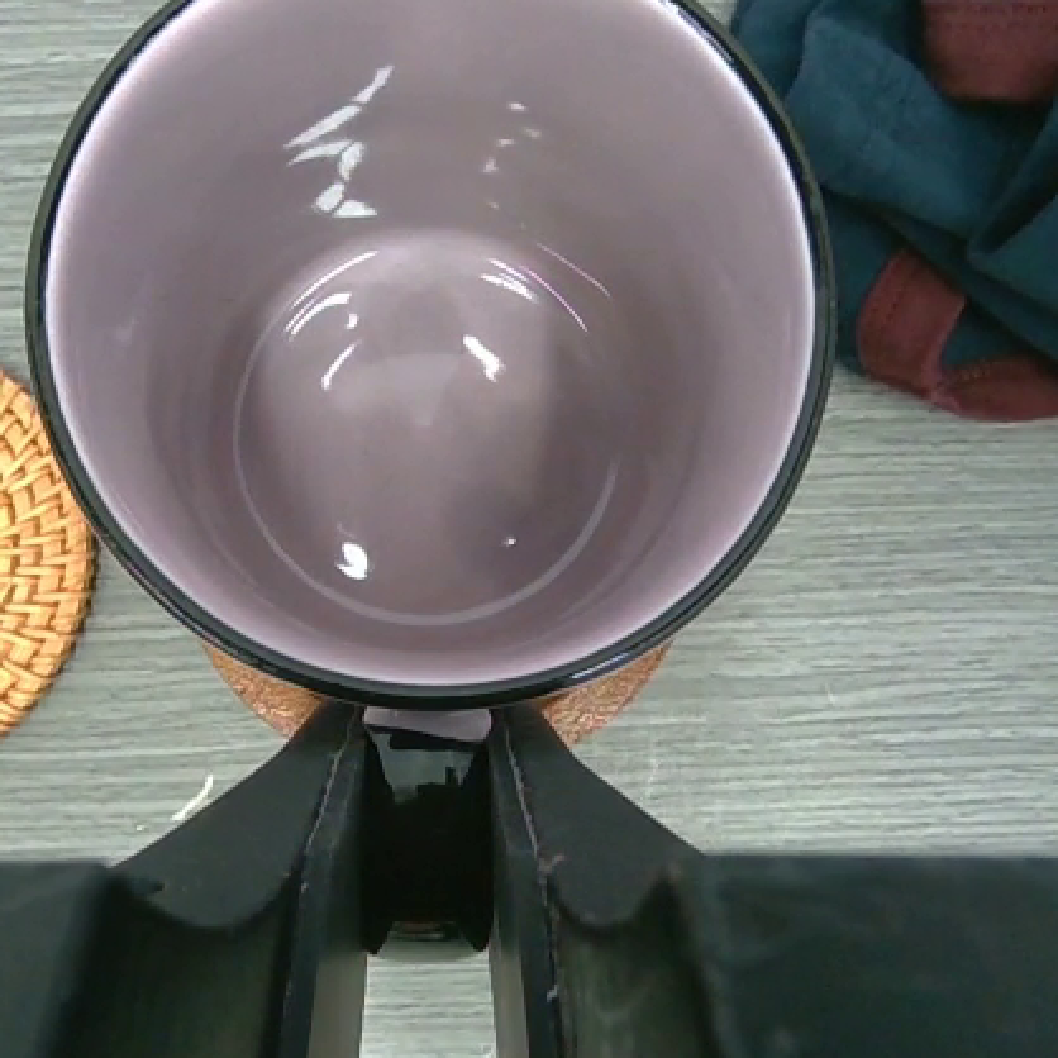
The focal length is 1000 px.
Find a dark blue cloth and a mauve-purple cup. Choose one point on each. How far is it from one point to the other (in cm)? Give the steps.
Dark blue cloth: pixel (1039, 163), depth ≈ 16.8 cm
Mauve-purple cup: pixel (431, 315), depth ≈ 15.0 cm
Gap across the image ≈ 10.8 cm
Depth gap = 16.8 - 15.0 = 1.8 cm
Total distance = √(gap across the image² + depth gap²) = √(10.8² + 1.8²) = 10.9 cm
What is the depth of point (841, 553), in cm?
21.7
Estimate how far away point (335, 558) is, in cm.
15.2
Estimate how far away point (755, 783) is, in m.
0.213
